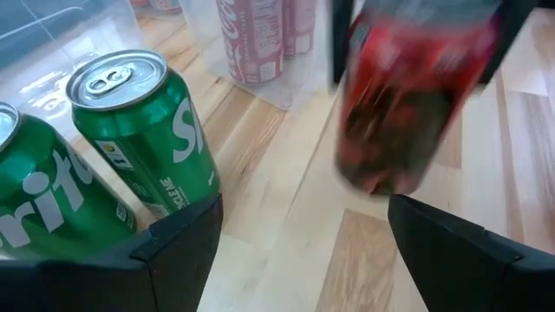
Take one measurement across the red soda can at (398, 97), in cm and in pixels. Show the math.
True size: about 5.5 cm
Endpoints: (343, 91), (461, 105)
Size in pixels = sqrt((461 - 343)^2 + (105 - 91)^2) = 119 px
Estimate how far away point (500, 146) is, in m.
0.268
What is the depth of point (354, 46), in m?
0.138
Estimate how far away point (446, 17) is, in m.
0.113
